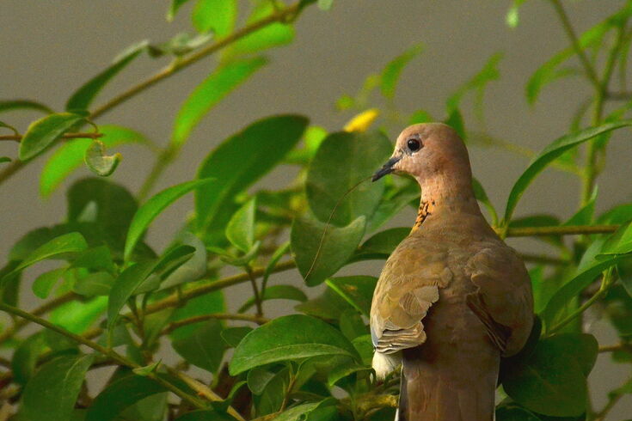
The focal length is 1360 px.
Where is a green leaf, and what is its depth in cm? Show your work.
Location: (550, 157)
Edge pixels: (505, 209), (628, 120)
Apparent size = sqrt((628 - 505)**2 + (209 - 120)**2) = 152 px
True size ~ 8.5 cm
Depth = focal length * true size / apparent size = 1360 * 8.5 / 152 = 76.1 cm
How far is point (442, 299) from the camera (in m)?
0.705
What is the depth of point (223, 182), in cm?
93.4
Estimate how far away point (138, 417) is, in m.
0.767
